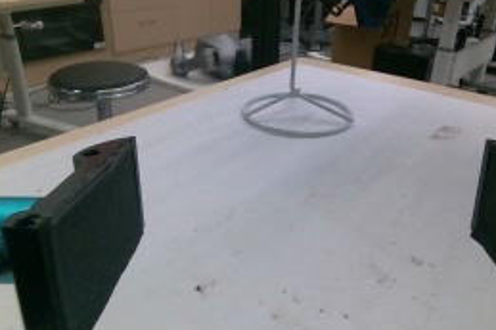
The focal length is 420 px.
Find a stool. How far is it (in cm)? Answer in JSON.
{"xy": [92, 81], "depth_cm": 131.8}
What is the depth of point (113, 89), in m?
1.288
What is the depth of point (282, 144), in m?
0.440
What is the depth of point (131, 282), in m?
0.257
